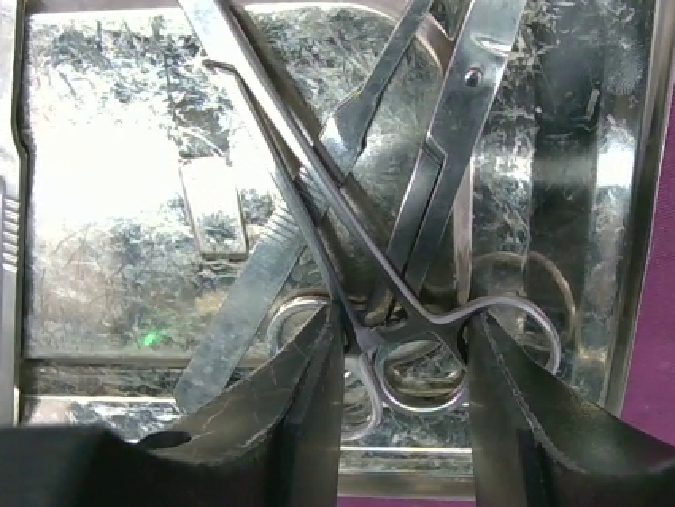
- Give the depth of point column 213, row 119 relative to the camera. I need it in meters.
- 0.134 m
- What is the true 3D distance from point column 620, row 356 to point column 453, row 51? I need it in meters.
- 0.081 m
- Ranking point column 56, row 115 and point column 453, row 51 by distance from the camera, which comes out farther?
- point column 56, row 115
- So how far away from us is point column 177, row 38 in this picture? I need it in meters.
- 0.128 m
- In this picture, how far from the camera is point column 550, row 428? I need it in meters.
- 0.075 m
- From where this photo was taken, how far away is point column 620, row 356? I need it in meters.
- 0.142 m
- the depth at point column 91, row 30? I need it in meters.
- 0.130 m
